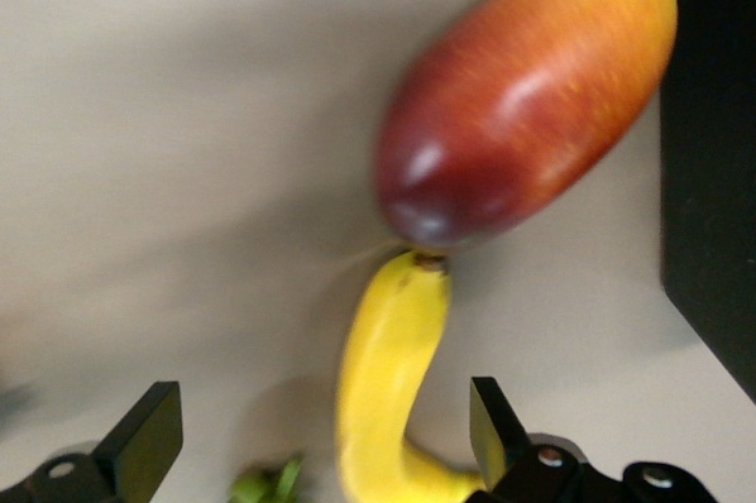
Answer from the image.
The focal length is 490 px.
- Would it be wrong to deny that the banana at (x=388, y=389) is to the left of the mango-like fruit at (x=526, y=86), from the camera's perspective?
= yes
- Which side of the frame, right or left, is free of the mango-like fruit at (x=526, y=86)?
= left
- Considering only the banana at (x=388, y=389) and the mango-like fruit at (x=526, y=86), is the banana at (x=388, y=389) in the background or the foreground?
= the background
